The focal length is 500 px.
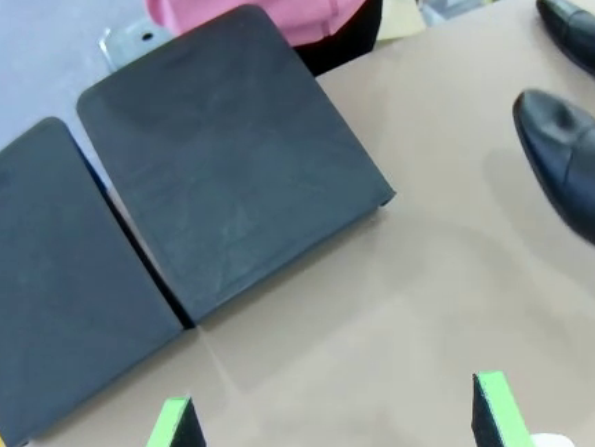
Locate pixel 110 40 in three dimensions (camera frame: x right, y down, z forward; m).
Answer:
(-0.527, -0.517, 1.282)

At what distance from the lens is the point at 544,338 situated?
1.440ft

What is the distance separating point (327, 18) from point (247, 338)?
0.426 metres

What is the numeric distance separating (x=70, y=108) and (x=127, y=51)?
0.741m

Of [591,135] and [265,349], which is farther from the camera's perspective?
[265,349]

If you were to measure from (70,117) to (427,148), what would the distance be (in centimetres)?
166.4

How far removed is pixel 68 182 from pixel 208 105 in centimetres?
15.2

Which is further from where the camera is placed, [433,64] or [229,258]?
[433,64]

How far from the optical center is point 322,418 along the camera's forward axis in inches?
16.95

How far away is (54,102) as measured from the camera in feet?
6.121

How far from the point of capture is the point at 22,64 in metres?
2.011

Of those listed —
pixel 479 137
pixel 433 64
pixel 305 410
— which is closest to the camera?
pixel 305 410

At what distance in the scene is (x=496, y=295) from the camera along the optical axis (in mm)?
462

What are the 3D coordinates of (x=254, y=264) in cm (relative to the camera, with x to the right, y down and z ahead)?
(-3.8, 3.5, 42.9)

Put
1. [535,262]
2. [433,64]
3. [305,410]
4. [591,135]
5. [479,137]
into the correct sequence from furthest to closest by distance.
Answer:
1. [433,64]
2. [479,137]
3. [535,262]
4. [305,410]
5. [591,135]

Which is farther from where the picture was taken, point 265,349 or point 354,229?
point 354,229

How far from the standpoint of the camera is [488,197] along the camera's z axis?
0.507m

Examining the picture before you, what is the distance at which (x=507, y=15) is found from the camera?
0.622m

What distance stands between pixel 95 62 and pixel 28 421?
6.144 ft

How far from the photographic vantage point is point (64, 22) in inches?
82.47

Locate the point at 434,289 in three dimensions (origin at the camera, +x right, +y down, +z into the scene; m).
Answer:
(0.133, 0.063, 0.472)

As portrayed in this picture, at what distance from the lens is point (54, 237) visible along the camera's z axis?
1.393 ft

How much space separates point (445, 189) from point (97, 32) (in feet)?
6.631
